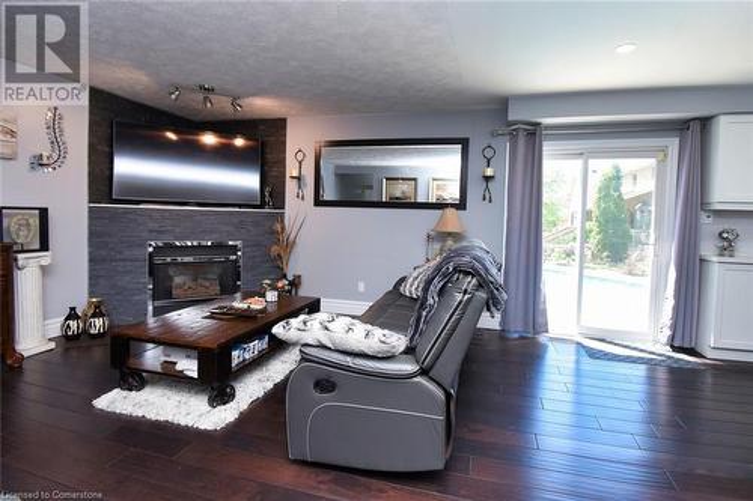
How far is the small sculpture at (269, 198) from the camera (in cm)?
498.0
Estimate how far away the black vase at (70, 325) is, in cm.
349.6
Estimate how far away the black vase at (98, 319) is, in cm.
359.8
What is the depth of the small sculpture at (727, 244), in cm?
368.4
